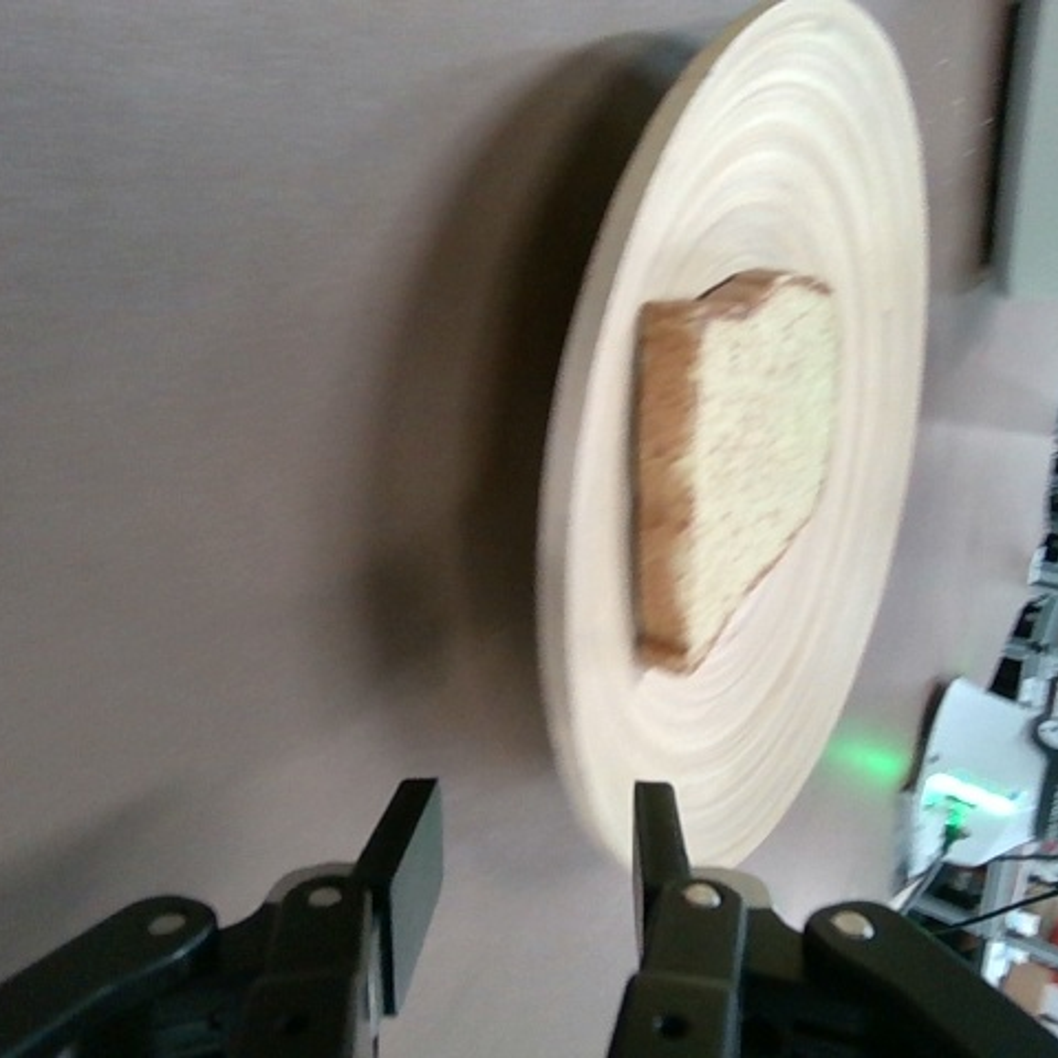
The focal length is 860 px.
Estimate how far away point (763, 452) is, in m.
0.29
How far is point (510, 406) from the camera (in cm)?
23.4
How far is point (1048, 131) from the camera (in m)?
0.62
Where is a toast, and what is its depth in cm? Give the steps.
Location: (739, 463)
Edge pixels: (725, 626), (738, 274)
Span in the image = √((738 − 725)² + (626 − 274)²) = 352 px
Physical span ≈ 11.6 cm
Depth = focal length × physical span ÷ span in the image = 860 × 11.6 ÷ 352 = 28.3 cm
